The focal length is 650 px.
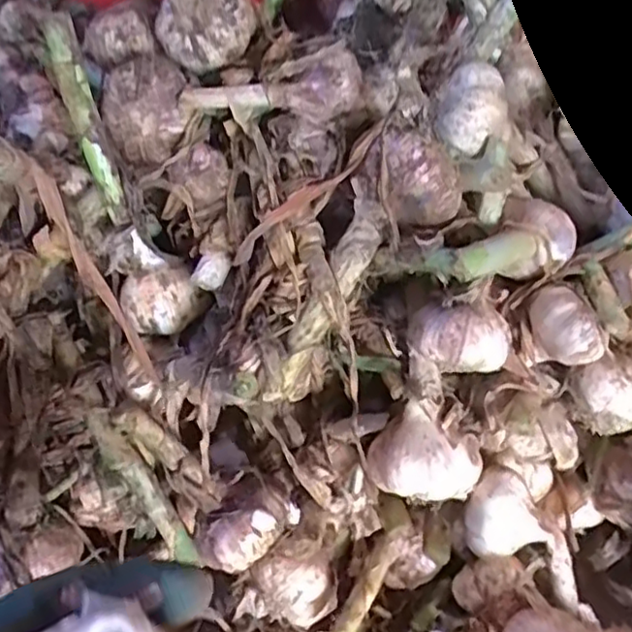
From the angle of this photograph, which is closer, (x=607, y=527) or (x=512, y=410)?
(x=512, y=410)

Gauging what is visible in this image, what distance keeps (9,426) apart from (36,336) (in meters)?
0.071

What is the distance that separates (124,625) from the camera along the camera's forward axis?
197mm

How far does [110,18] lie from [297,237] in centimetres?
18.4

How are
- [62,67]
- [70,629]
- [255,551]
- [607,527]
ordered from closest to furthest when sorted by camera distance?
[70,629]
[62,67]
[255,551]
[607,527]

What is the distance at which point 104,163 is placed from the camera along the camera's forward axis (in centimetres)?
37.5

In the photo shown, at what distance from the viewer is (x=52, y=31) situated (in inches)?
13.06

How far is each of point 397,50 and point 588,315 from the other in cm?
18.9

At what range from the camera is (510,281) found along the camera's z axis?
384 mm

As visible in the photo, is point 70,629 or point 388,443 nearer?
point 70,629

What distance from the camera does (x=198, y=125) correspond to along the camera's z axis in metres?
0.372

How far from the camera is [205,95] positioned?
0.364 meters

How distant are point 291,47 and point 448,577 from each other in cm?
36.1

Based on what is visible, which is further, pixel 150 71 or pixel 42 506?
pixel 42 506

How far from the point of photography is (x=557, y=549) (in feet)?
1.326

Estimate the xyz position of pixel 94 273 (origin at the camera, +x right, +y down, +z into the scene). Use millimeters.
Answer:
(-129, -25, 379)

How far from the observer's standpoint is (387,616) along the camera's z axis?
43.7cm

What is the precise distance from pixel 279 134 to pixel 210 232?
72mm

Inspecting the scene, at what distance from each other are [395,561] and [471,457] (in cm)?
9.6

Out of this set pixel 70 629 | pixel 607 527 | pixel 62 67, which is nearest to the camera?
pixel 70 629

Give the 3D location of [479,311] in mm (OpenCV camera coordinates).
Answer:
(91, -2, 361)

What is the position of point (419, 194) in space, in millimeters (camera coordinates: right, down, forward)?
(54, -63, 336)

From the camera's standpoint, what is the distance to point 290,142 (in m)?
0.366
